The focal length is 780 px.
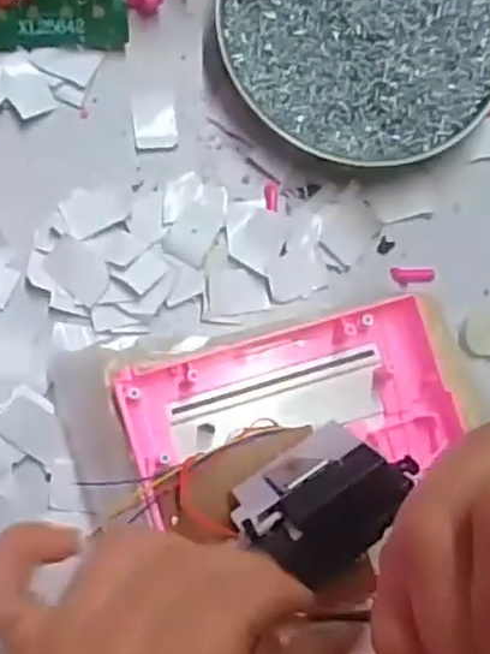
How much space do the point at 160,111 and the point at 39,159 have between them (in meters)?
0.062

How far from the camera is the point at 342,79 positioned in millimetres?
381

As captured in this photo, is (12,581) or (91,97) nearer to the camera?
(12,581)

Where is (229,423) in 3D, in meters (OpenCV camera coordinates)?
(-0.007, 0.041, 0.325)

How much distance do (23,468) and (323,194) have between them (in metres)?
0.188

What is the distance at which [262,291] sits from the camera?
364 millimetres

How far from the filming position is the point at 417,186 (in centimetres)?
38.9

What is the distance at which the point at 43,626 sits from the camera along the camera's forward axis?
0.222 meters

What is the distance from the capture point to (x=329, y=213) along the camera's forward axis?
0.378 m

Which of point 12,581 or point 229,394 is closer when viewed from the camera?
point 12,581

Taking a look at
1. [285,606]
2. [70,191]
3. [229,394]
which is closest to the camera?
[285,606]

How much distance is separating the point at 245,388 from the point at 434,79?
171mm

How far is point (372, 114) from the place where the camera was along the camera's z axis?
38.0 cm

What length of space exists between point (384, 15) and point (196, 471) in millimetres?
229

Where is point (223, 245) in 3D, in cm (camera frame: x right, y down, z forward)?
(-1.0, -3.7, 36.5)

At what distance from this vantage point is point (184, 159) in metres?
0.377

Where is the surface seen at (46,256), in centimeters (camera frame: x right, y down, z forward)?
(-9.0, -3.1, 35.2)

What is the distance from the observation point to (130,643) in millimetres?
202

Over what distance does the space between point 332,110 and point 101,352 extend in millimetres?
160

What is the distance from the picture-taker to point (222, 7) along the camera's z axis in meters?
0.371

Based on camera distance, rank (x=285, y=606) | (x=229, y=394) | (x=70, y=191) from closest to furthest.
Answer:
(x=285, y=606) < (x=229, y=394) < (x=70, y=191)

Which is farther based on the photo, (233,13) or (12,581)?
(233,13)

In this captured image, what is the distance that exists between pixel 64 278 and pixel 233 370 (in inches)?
3.47
